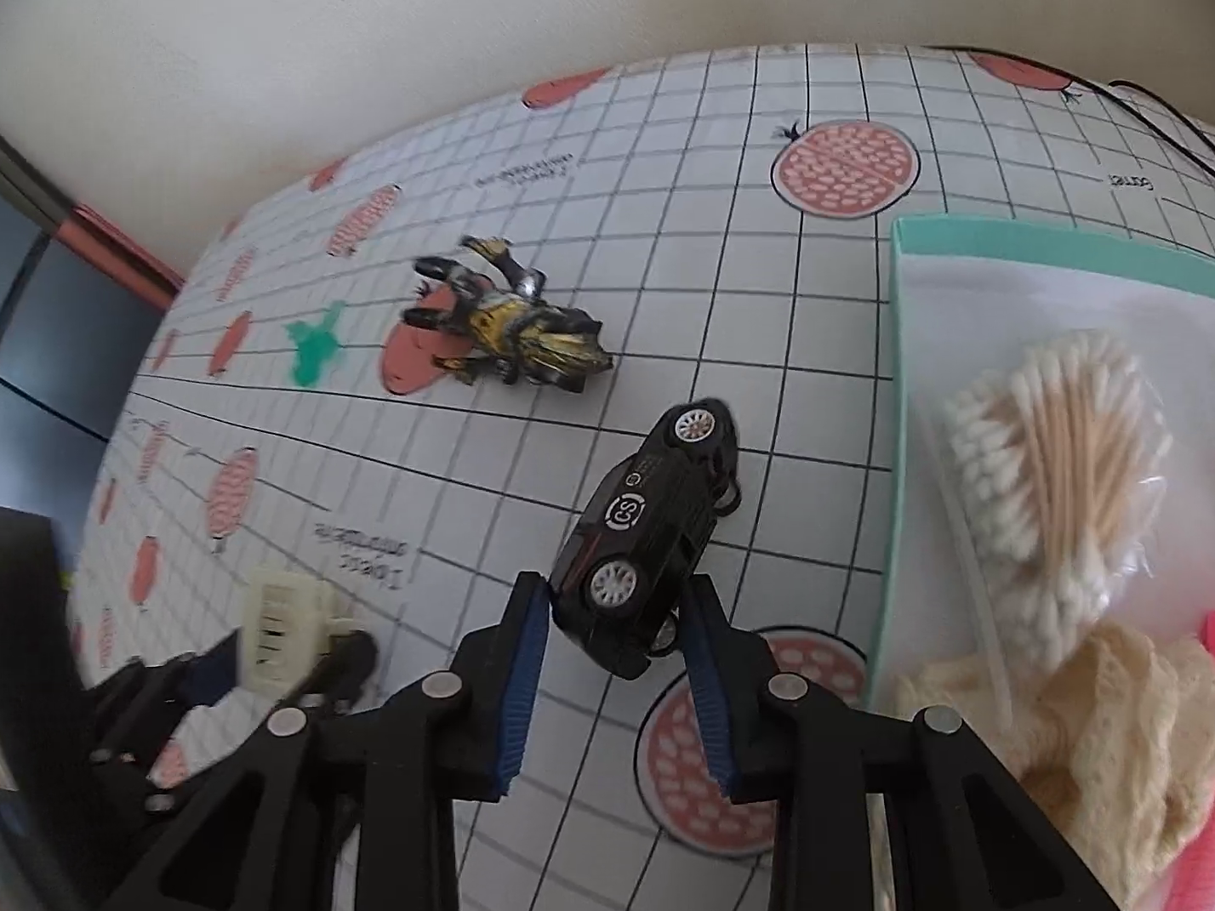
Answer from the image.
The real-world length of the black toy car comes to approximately 6.5 centimeters.
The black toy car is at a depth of 11.1 centimeters.
